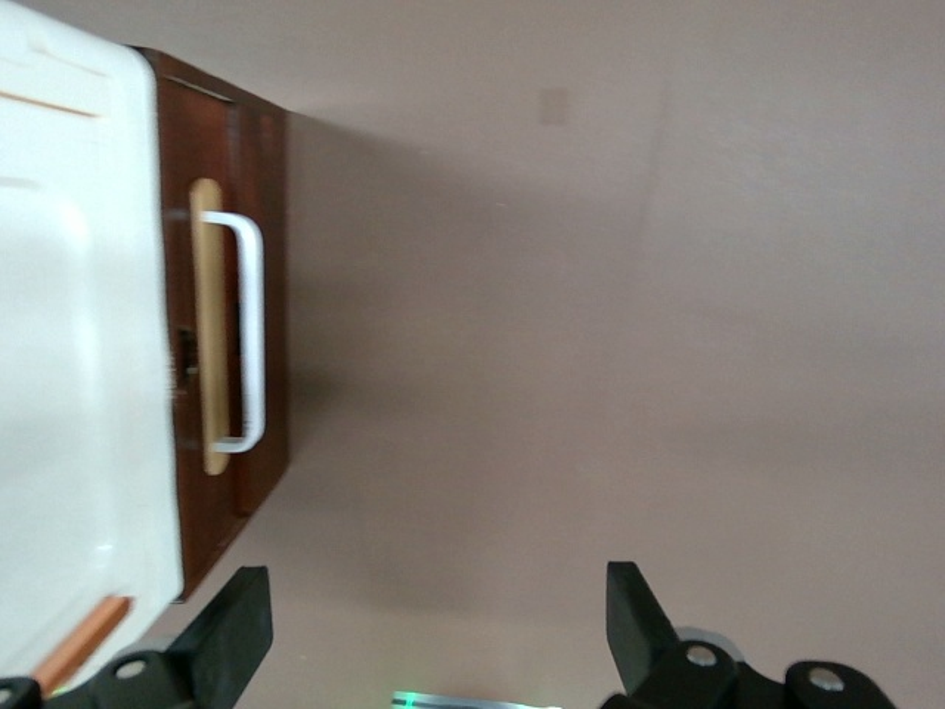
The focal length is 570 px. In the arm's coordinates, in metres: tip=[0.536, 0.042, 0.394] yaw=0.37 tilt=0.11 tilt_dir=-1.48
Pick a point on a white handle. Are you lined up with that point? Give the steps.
White handle: at (244, 228)
Going straight down, the gripper lands at: (474, 305)
Gap right in the image ≈ -0.145 m
Gap up in the image ≈ 0.081 m
Image right, in the arm's axes = (cos(yaw), sin(yaw)) = (cos(0.37), sin(0.37)) = (0.932, 0.362)
Image up, in the arm's axes = (-sin(yaw), cos(yaw)) = (-0.362, 0.932)
Move = gap right × image right + gap up × image up = -0.145 × (0.932, 0.362) + 0.081 × (-0.362, 0.932) = (-0.164, 0.023) m
New position = tip + move = (0.536, 0.042) + (-0.164, 0.023) = (0.372, 0.065) m
Length of the move = √((-0.164)² + 0.023²) = 0.166 m
Lined up (within 0.02 m)? 0.166 ≥ 0.02, so no
